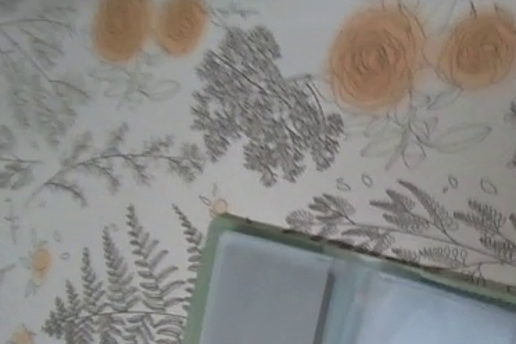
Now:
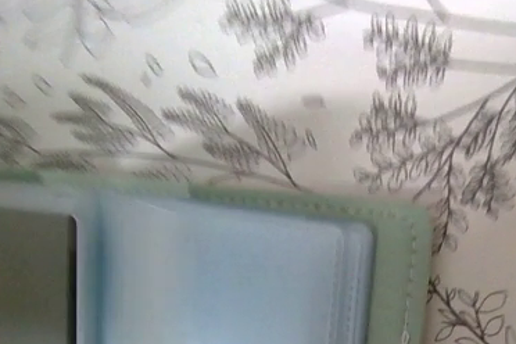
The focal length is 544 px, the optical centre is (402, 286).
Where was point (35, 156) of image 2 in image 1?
[351, 225]
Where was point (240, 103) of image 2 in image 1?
[512, 216]
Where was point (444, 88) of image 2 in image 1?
out of view
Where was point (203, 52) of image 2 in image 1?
[491, 179]
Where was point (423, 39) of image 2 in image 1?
out of view
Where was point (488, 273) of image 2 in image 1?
out of view
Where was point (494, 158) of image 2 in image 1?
out of view
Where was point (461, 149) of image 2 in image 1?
out of view
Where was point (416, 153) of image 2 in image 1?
out of view
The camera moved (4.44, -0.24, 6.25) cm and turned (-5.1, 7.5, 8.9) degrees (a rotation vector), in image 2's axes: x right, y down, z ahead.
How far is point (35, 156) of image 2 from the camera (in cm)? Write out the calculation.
In image 1: (351, 225)
Lens distortion: too large to triangulate
Estimated depth: about 14.0 cm
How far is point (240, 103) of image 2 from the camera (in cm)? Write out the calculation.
In image 1: (512, 216)
Lens distortion: small
Corrected for the turn = (512, 216) rotated by (5.1, -7.5, -8.9) degrees = (425, 157)
Parallax in x = 425 - 240 = 185 px
Pixels from centre = 425 - 402 = 23 px
Depth = (focal length * move right - pixels from centre * move ahead) / parallax = (544 * 4.44 - 23 * 6.25) / 185 = (2415.36 - 143.75) / 185 = 2271.61 / 185 = 12.3 cm
